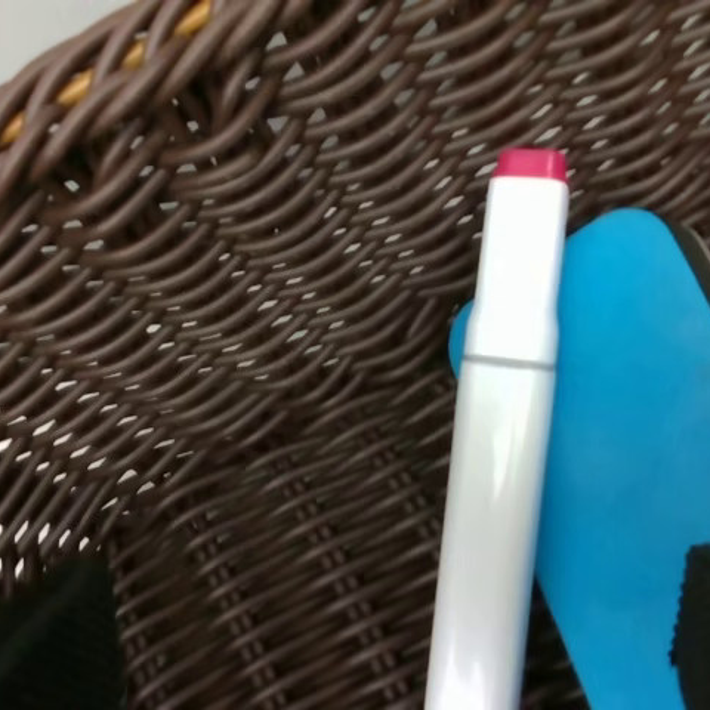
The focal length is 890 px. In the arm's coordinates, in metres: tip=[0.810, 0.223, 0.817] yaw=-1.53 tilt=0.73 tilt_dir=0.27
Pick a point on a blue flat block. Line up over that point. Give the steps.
Blue flat block: pixel (645, 445)
Where the gripper would land: (425, 588)
Error right in the picture ≈ 0.037 m
Error up in the picture ≈ 0.023 m
Picture right, in the arm's axes = (cos(yaw), sin(yaw)) = (cos(-1.53), sin(-1.53)) = (0.041, -0.999)
Picture up, in the arm's axes = (-sin(yaw), cos(yaw)) = (0.999, 0.041)
Move = error right · picture right + error up · picture up = 0.037 · (0.041, -0.999) + 0.023 · (0.999, 0.041) = (0.024, -0.036) m
New position = tip + move = (0.810, 0.223) + (0.024, -0.036) = (0.834, 0.187) m
Distance to move = √(0.024² + (-0.036)²) = 0.043 m
Lined up already (within 0.02 m)? 0.043 ≥ 0.02, so no
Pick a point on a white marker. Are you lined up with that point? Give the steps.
White marker: pixel (505, 445)
Where the gripper would land: (425, 588)
Error right in the picture ≈ 0.015 m
Error up in the picture ≈ 0.022 m
Picture right, in the arm's axes = (cos(yaw), sin(yaw)) = (cos(-1.53), sin(-1.53)) = (0.041, -0.999)
Picture up, in the arm's axes = (-sin(yaw), cos(yaw)) = (0.999, 0.041)
Move = error right · picture right + error up · picture up = 0.015 · (0.041, -0.999) + 0.022 · (0.999, 0.041) = (0.023, -0.014) m
New position = tip + move = (0.810, 0.223) + (0.023, -0.014) = (0.833, 0.209) m
Distance to move = √(0.023² + (-0.014)²) = 0.027 m
Lined up (within 0.02 m)? 0.027 ≥ 0.02, so no
